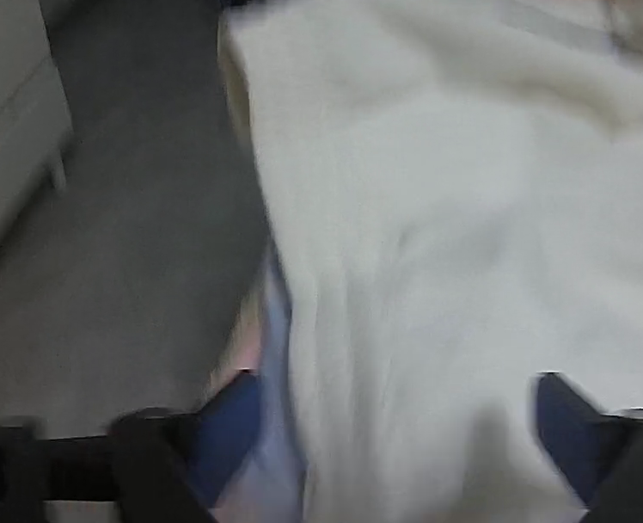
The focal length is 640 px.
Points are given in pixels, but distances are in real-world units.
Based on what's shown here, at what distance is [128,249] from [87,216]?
0.473ft

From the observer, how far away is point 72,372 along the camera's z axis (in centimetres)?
107.1

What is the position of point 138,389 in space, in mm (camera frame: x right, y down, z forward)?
(-316, 217, 1054)

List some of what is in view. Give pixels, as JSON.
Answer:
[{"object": "large white garment", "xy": [505, 191]}]

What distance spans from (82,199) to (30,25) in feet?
1.314

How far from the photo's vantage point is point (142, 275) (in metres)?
1.207

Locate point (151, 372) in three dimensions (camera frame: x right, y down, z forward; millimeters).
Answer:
(-297, 192, 1074)

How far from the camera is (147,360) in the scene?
1089mm

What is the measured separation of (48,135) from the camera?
1.233m

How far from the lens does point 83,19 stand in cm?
182.2

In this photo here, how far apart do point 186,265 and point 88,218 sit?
0.876 feet

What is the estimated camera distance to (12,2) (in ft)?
3.340

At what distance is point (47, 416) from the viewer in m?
1.012

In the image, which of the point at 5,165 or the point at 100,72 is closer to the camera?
the point at 5,165

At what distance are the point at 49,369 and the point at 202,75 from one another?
889 mm

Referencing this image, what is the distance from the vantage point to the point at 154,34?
174.9 centimetres

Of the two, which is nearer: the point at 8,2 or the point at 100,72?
the point at 8,2
